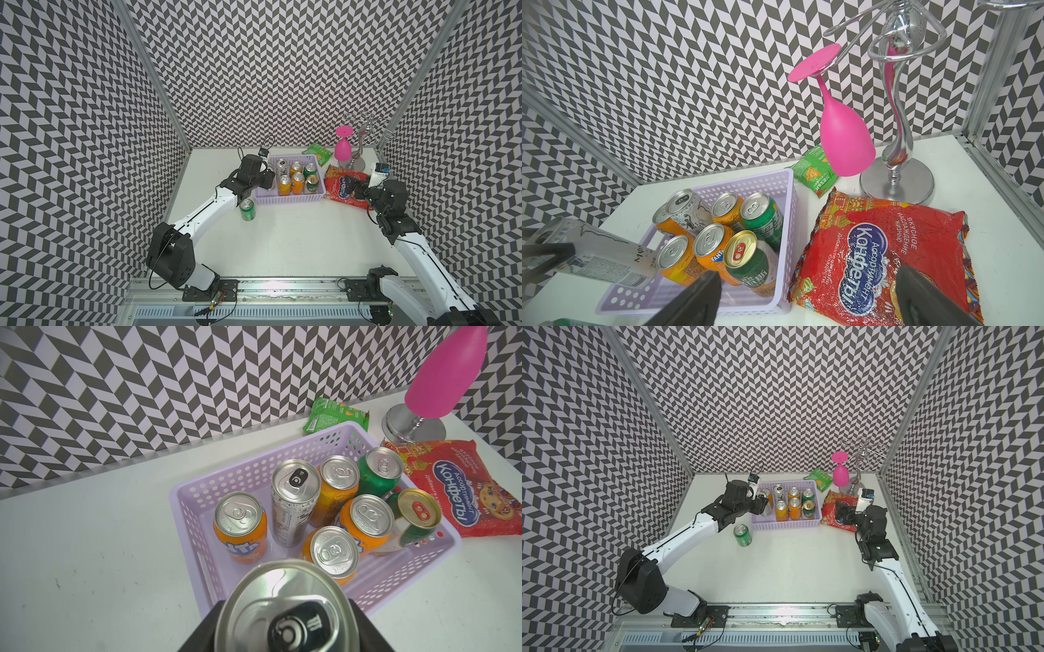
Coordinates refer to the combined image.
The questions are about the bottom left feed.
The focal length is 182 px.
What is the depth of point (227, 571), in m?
0.293
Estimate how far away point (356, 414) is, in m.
0.447
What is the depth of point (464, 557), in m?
0.334
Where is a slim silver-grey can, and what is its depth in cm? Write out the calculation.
Location: (285, 608)
Edge pixels: (223, 605), (350, 605)
Size in pixels = 350 − 223 = 127 px
Real size ≈ 5.4 cm
Depth = focal length × real size ÷ size in pixels = 182 × 5.4 ÷ 127 = 7.7 cm
